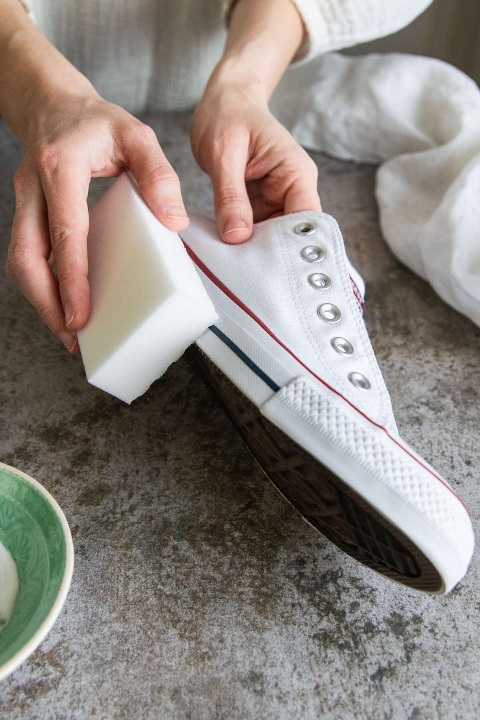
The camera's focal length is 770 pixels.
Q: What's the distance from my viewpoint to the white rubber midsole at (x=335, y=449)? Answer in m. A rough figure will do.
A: 0.35 m.
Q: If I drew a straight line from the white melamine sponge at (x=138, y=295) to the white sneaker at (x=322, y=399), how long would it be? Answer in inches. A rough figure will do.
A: 4 in.
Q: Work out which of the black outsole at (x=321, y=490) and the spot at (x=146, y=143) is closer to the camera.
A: The black outsole at (x=321, y=490).
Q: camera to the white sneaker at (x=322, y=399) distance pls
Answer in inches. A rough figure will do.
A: 14 in.
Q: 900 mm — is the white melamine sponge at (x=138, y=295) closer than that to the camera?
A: Yes.
